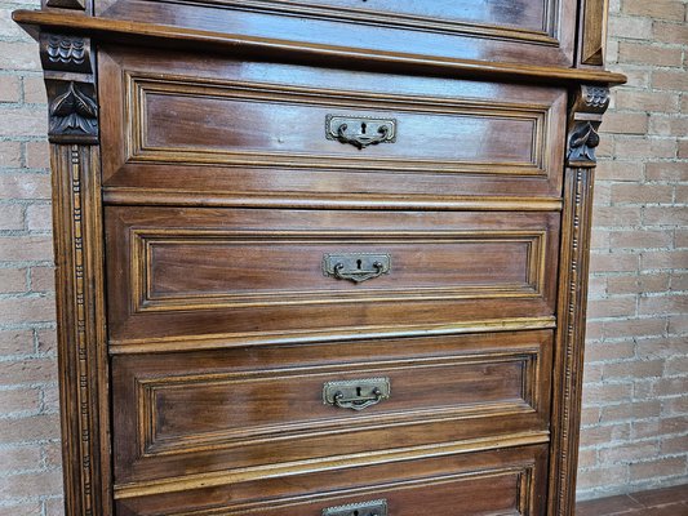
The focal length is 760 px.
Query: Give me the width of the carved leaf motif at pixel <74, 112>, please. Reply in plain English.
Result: The span of the carved leaf motif at pixel <74, 112> from edge to edge is 0.08m.
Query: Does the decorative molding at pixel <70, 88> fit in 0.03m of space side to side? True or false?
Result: False.
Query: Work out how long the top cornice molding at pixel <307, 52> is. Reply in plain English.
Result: Measured end to end, the top cornice molding at pixel <307, 52> is approximately 1.02m.
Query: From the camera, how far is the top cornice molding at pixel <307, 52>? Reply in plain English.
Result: The top cornice molding at pixel <307, 52> sits 1.28m from the camera.
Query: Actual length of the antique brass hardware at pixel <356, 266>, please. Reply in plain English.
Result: The true length of the antique brass hardware at pixel <356, 266>, not its pixel size, is 0.12m.
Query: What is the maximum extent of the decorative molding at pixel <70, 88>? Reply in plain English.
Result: Judging from the image, the decorative molding at pixel <70, 88> is about 0.17m long.
